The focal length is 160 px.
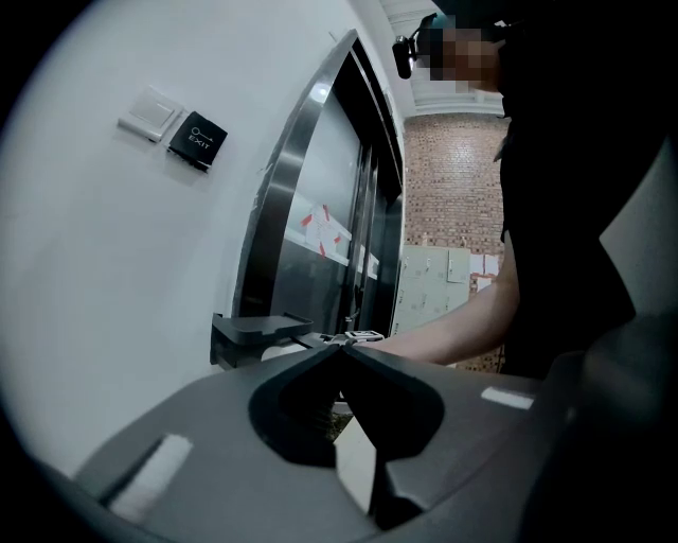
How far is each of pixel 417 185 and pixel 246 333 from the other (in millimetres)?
3248

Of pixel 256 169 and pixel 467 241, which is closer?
pixel 256 169

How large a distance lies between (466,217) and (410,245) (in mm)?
1071

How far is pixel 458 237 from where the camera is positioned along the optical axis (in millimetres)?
2130

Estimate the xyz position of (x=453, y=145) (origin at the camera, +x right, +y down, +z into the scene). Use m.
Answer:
(2.287, -2.508, 2.338)

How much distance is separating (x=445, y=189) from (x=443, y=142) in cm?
126.8

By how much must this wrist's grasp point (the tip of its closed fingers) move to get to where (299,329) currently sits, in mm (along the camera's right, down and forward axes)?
(-85, 57, 171)

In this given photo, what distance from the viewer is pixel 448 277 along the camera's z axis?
2012 millimetres

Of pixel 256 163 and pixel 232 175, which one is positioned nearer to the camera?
pixel 232 175

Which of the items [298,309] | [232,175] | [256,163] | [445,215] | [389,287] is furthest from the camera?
[445,215]

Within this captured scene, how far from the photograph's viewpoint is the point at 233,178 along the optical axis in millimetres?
268

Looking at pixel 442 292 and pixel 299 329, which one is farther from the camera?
pixel 442 292

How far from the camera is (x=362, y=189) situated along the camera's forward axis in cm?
132.2

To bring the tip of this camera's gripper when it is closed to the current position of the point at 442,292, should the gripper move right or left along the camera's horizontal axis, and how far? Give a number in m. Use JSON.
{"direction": "right", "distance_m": 1.413}

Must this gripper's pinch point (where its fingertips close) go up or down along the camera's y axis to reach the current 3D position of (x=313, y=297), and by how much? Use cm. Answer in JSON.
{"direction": "down", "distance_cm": 9.4}

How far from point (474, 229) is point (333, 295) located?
2492 mm

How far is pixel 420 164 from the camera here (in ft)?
8.49

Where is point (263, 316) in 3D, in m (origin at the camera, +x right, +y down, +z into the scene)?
(-0.163, 0.099, 0.310)

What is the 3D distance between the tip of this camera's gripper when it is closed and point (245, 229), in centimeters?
30.5

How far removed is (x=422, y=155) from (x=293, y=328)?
12.329 feet

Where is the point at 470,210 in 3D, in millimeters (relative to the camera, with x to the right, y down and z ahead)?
(2120, -967, 2096)

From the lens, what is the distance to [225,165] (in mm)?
246

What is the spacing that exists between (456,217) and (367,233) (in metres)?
1.84

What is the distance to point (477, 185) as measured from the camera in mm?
2084

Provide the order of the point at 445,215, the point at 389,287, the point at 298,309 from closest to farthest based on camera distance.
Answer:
1. the point at 298,309
2. the point at 389,287
3. the point at 445,215

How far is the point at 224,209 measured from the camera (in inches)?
10.32

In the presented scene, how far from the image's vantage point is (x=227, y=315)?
27.0 cm
